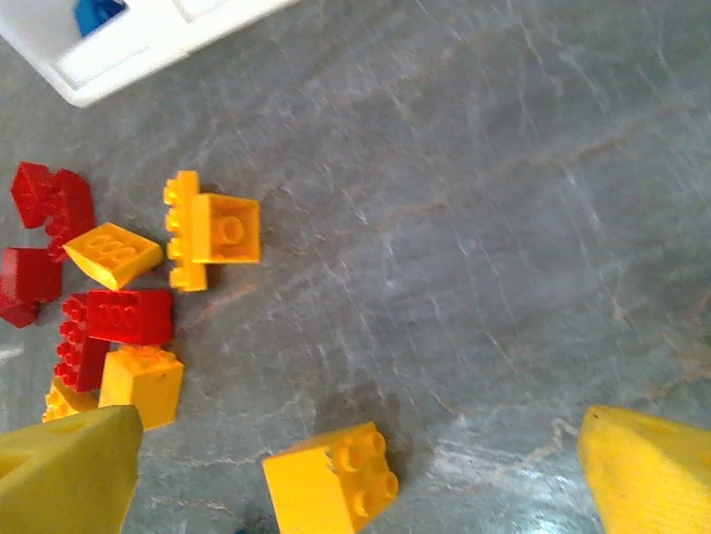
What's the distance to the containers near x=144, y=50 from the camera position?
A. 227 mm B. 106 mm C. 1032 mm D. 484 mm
A
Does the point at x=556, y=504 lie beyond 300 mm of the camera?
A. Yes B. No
B
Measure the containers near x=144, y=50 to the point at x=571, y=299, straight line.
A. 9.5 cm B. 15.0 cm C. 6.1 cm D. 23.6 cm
D
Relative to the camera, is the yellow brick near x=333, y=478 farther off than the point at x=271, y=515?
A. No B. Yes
A
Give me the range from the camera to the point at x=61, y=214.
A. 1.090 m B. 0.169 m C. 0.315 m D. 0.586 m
C
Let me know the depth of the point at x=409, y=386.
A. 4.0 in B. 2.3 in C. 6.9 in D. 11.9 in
C
